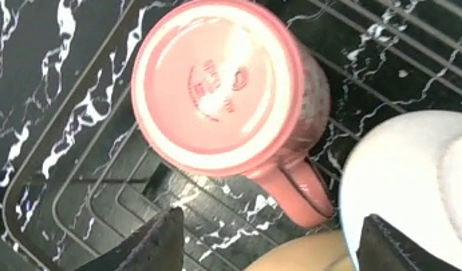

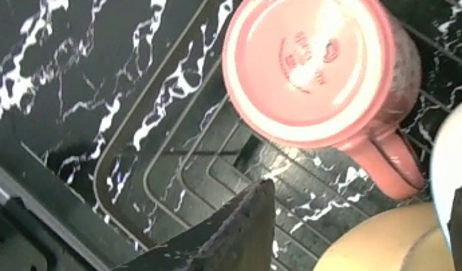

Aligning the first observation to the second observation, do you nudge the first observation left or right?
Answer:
right
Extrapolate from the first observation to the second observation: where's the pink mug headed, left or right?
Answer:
right
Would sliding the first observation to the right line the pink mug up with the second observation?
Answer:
yes
